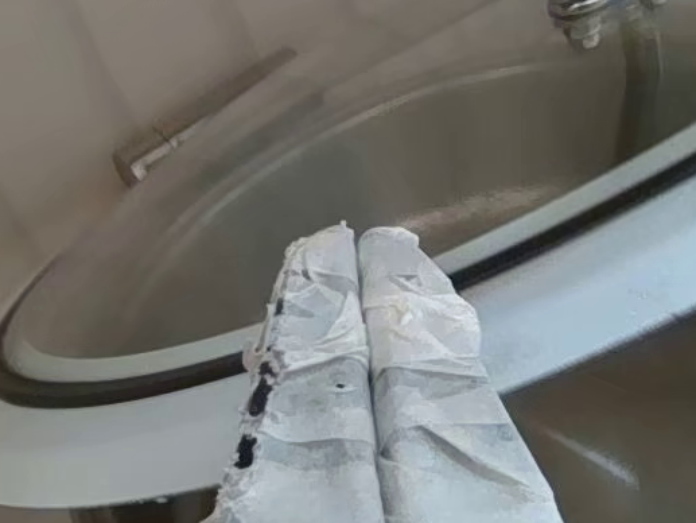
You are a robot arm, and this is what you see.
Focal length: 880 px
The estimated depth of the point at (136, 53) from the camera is 0.437m.
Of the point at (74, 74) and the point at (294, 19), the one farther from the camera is the point at (294, 19).
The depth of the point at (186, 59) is 0.457m.
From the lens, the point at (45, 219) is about 0.433m away.
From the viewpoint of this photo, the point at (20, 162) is 0.415m away.
